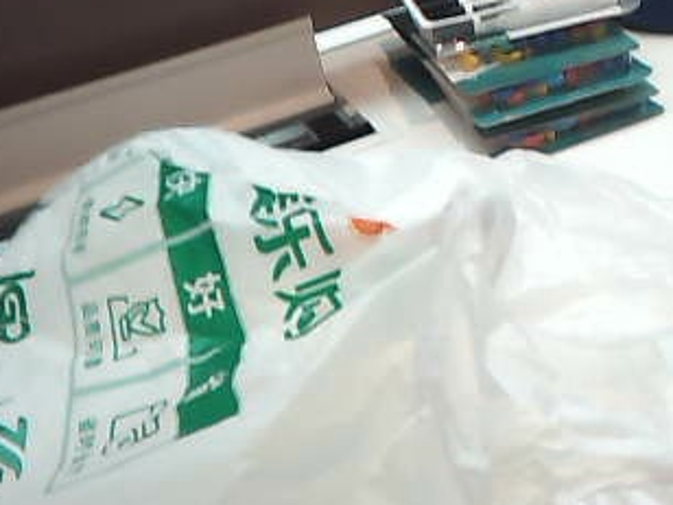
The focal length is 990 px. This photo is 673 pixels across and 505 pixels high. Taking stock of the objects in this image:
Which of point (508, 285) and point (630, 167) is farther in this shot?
point (630, 167)

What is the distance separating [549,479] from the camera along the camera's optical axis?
268mm

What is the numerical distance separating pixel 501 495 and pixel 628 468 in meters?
0.035

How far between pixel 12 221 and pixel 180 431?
0.400m

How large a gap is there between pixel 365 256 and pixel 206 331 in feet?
0.215

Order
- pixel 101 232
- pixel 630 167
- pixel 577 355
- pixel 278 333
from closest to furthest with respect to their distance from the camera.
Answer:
pixel 278 333, pixel 101 232, pixel 577 355, pixel 630 167

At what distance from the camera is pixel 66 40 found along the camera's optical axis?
69.7 cm

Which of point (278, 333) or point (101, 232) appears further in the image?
point (101, 232)

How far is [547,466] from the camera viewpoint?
268 millimetres

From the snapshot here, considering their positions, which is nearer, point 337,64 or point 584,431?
point 584,431

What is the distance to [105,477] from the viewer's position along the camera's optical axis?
318 millimetres

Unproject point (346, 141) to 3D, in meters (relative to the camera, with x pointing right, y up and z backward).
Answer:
(0.007, 0.078, -0.687)

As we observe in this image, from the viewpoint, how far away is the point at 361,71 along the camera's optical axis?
76.7 centimetres

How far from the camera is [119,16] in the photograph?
2.302 ft

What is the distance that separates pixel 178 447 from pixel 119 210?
118 millimetres

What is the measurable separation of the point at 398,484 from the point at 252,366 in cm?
6.3

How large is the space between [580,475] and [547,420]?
0.055ft

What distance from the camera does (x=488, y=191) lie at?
1.032ft

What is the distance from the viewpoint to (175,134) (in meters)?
0.480

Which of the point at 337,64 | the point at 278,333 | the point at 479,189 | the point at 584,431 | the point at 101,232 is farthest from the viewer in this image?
the point at 337,64

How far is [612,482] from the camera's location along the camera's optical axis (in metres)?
0.266

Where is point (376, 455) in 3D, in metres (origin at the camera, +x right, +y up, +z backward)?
(0.014, -0.067, -0.330)

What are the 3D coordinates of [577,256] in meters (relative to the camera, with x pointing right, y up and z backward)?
(0.115, -0.002, -0.467)
